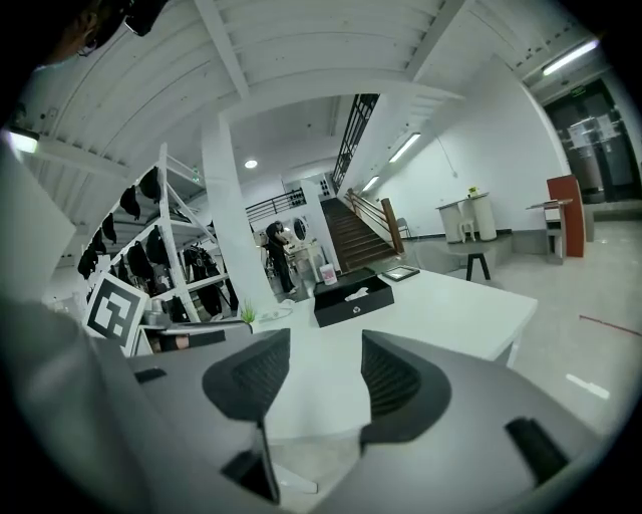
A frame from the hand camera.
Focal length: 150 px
deeper of point column 408, row 303 and point column 316, row 271	point column 316, row 271
camera range to point column 367, row 259 (feet)	11.3
point column 378, row 122 depth (feet)	7.5
camera range to point column 305, row 271 (feet)	13.3
point column 216, row 173 or point column 411, row 179 farther away	point column 411, row 179
direct distance point column 316, row 271–point column 411, row 179 (feet)	11.2
